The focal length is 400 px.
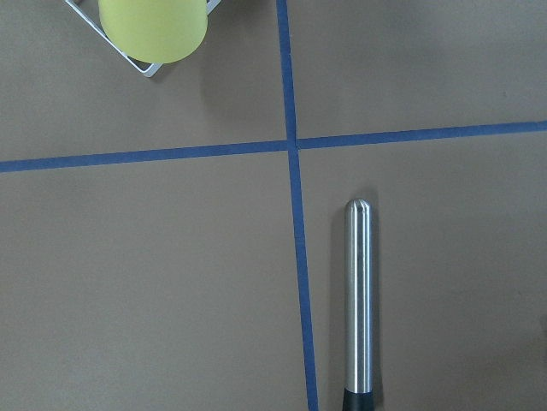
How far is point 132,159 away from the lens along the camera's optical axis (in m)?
0.368

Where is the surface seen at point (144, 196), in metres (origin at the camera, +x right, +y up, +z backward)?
(-0.121, 0.011, -0.369)

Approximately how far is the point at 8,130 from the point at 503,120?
463mm

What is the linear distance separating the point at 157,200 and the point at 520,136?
0.347 m

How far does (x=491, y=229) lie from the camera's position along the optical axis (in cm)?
37.7

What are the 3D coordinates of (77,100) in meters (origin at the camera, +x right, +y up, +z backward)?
(-0.181, 0.099, -0.366)

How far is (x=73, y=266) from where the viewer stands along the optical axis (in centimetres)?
36.9

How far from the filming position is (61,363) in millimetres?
371

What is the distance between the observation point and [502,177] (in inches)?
14.81

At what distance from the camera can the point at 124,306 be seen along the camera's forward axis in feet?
1.217

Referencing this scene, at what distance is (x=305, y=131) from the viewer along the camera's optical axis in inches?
14.62

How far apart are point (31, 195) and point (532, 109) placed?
1.564 ft

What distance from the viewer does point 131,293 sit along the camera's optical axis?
37.1 cm

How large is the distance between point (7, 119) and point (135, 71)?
126 millimetres

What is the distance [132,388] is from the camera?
373mm

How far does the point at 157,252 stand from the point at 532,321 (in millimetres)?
362

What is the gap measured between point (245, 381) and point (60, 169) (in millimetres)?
262

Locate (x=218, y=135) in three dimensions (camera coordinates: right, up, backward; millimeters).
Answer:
(-52, 67, -370)
